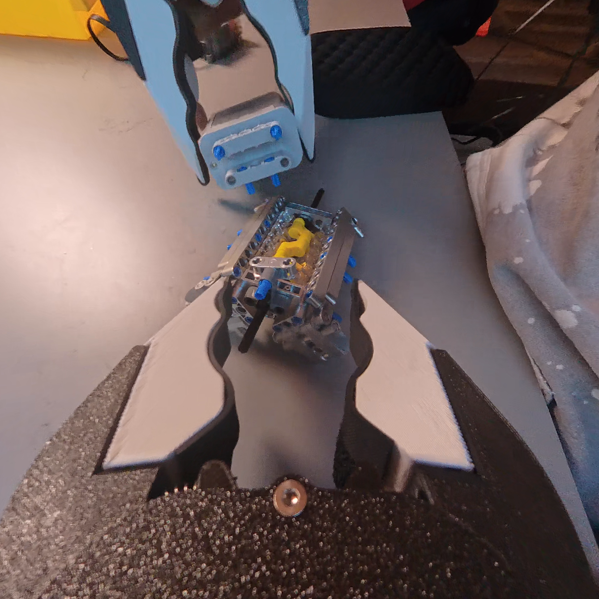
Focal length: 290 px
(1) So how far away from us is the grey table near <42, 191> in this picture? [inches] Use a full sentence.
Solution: In this image, the depth of the grey table near <42, 191> is roughly 8.9 in.
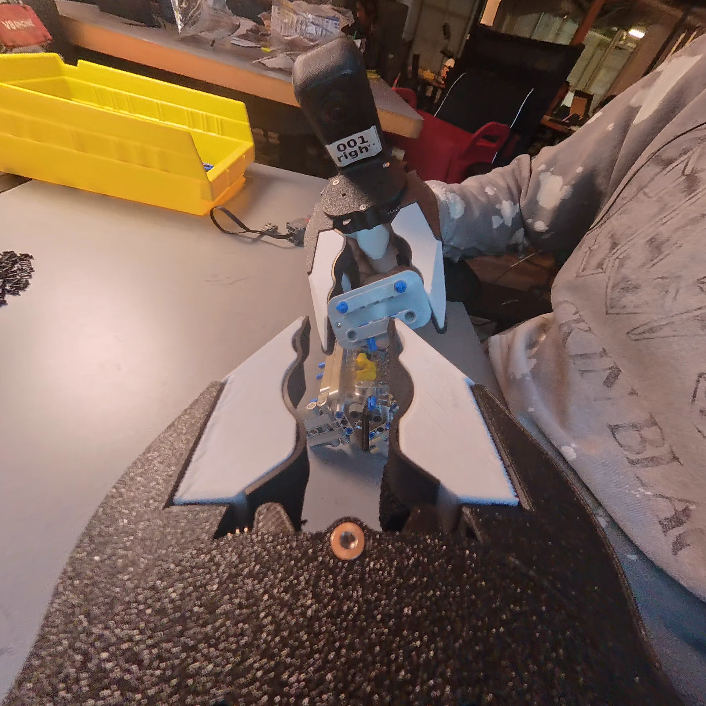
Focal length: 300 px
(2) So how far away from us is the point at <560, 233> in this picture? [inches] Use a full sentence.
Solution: In this image, the depth of the point at <560, 233> is roughly 14.4 in.
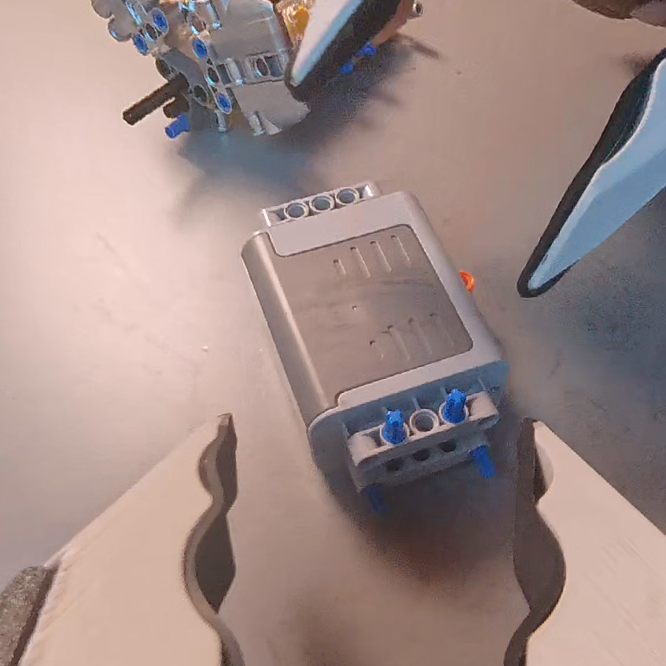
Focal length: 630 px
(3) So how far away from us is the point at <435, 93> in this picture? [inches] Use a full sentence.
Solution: In this image, the depth of the point at <435, 93> is roughly 11.0 in.
